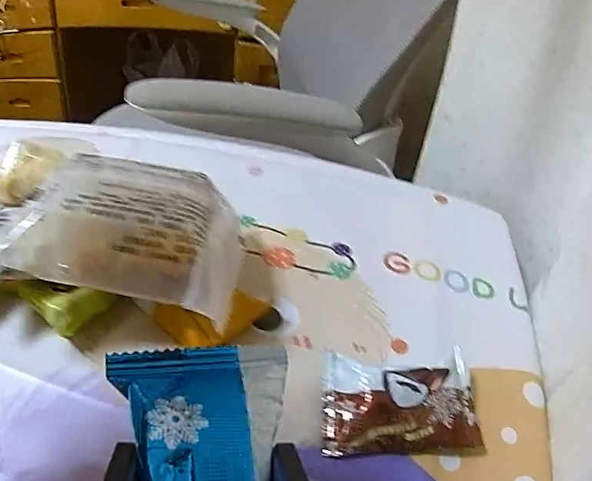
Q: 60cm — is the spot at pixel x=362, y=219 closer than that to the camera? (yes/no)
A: Yes
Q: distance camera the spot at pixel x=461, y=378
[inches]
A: Around 8.7in.
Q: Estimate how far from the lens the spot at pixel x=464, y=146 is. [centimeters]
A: It's about 42.0cm away.
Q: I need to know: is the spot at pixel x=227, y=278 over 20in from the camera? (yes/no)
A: No
